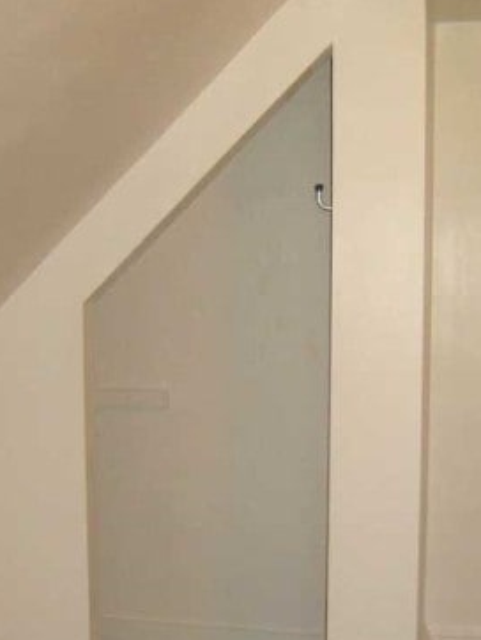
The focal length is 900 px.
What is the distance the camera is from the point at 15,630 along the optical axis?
263cm

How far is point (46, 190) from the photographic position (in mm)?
2240

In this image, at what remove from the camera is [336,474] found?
2428 millimetres

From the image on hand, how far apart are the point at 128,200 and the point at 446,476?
59.3 inches

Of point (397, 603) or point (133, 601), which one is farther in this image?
point (133, 601)

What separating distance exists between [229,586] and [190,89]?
5.98 feet

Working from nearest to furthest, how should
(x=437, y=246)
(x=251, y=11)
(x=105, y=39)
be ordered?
(x=105, y=39)
(x=251, y=11)
(x=437, y=246)

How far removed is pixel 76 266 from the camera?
2.56 metres

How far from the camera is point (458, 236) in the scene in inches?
124

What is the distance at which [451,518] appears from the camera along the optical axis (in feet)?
10.4

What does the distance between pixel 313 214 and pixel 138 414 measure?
0.98m

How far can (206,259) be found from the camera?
3.27 m

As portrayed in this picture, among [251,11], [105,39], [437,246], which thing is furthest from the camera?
[437,246]

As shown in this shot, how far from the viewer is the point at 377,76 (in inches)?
94.7

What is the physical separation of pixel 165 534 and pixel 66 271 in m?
1.23

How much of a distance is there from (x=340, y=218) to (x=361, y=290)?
0.20 m

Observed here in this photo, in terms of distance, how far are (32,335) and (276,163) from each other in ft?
3.68

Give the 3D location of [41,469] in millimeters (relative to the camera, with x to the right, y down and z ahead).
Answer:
(-580, 437, 2606)

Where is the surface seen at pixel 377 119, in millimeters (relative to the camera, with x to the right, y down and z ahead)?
(362, -527, 2402)

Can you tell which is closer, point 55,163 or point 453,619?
point 55,163

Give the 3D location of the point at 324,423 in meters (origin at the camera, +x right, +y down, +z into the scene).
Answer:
(0.30, 0.37, 3.21)

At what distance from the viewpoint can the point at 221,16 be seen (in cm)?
222

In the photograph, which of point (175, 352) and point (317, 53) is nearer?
point (317, 53)
